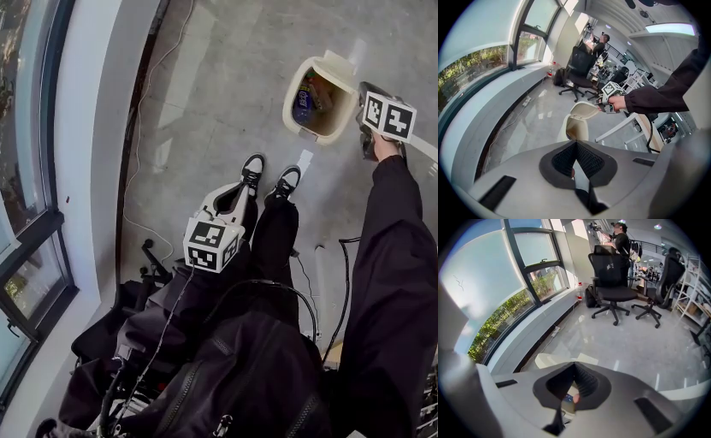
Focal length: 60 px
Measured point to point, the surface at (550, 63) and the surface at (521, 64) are 0.667 m apart.
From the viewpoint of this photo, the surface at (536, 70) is 0.927 m away.
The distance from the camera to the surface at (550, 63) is 1.273 m.
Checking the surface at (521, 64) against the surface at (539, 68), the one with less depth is the surface at (521, 64).
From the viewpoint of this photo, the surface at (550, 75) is 1.354 m away.
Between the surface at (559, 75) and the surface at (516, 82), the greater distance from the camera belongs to the surface at (559, 75).
